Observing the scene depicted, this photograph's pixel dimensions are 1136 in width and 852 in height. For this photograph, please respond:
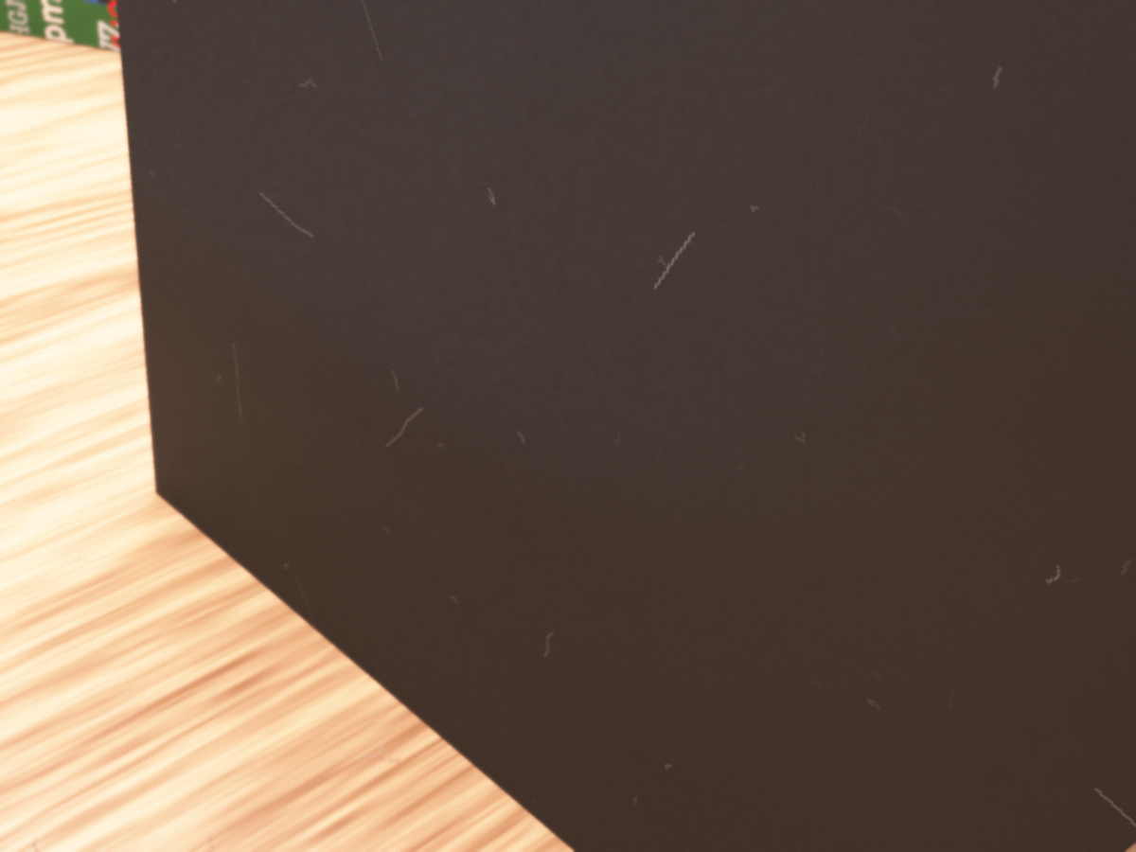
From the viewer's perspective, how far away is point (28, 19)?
0.414 m

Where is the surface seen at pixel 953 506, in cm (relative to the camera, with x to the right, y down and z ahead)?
(4.7, 1.0, 15.2)

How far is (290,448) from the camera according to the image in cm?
24.9

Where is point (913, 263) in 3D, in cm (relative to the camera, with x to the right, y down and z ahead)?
(3.9, -1.8, 13.9)

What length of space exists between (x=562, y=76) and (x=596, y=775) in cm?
13.9

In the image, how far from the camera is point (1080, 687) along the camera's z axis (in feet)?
0.506

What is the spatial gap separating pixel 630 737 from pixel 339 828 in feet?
0.231

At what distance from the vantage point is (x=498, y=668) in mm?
242

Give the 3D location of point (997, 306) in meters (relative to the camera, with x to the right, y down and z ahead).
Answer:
(0.047, -0.013, 0.135)

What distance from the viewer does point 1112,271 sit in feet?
0.409

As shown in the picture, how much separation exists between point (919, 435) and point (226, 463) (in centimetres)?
16.8

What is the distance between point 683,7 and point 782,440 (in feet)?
0.187

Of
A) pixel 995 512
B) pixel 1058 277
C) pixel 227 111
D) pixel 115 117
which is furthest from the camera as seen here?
pixel 115 117

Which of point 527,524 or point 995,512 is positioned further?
point 527,524

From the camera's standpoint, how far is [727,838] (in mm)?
221

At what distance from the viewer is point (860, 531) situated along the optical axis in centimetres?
16.4

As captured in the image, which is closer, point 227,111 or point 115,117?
point 227,111

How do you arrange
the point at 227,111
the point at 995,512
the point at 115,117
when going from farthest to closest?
the point at 115,117 > the point at 227,111 > the point at 995,512

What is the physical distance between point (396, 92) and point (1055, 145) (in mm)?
93

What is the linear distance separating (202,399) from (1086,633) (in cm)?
18.2

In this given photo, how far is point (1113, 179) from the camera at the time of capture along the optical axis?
0.394ft

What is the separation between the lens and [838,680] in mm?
182
